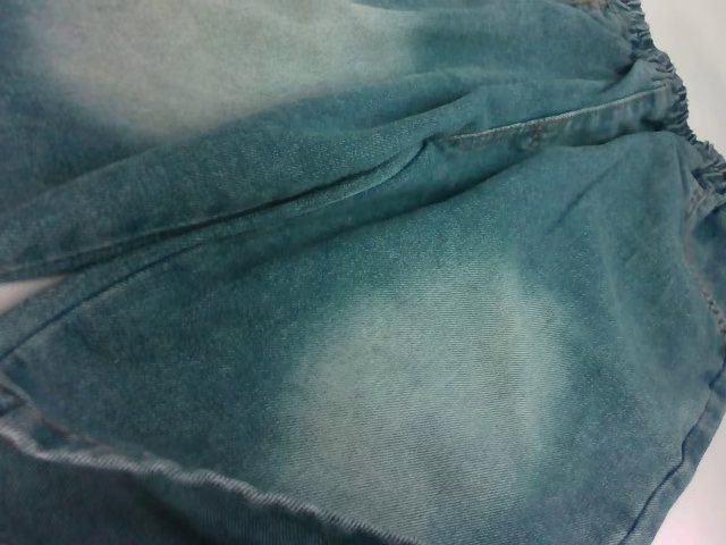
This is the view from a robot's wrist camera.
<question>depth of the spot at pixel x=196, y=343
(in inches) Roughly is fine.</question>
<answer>Approx. 9 inches</answer>
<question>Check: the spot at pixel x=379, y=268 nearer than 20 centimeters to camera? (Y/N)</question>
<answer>N</answer>
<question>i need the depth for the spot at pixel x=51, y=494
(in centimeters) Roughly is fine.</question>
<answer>Approx. 18 centimeters</answer>
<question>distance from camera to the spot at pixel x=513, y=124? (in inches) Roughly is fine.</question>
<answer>Approx. 13 inches</answer>
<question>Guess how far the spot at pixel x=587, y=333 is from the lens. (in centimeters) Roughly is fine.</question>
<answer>Approx. 32 centimeters</answer>
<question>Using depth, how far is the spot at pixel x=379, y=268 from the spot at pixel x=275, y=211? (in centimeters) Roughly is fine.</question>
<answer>Approx. 5 centimeters</answer>
